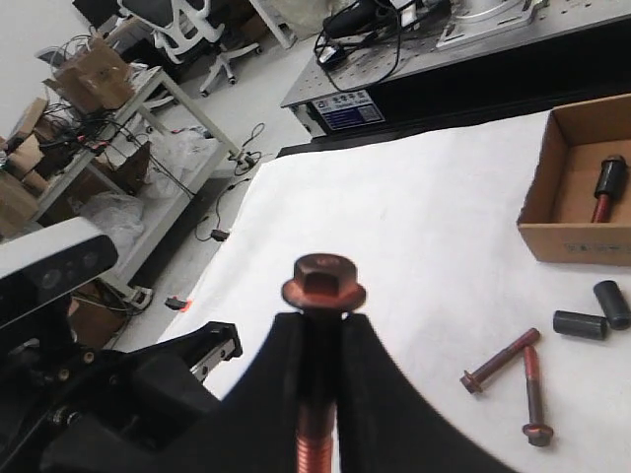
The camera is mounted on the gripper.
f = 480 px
What depth does the camera see the point at (112, 217) at? Answer in a sentence.
Answer:
The estimated depth of the point at (112, 217) from the camera is 2.30 meters.
Which of the point at (118, 275) and the point at (600, 255) is at the front, depth-wise? Answer in a sentence.
Answer:
Looking at the point at (118, 275) and the point at (600, 255), the camera sits closer to the point at (600, 255).
With the point at (77, 166) as zero, what's the depth of the point at (17, 45)? Answer in a sentence.
Answer:
The range offset of the point at (17, 45) beyond the point at (77, 166) is 1.34 meters.
does the point at (88, 145) sit closer to the lens than the point at (207, 37) does
Answer:
Yes.
Give the 3D distance separating the point at (207, 37) and the point at (88, 145). Answer in a sentence.
Answer:
The distance from the point at (207, 37) to the point at (88, 145) is 1.61 meters.
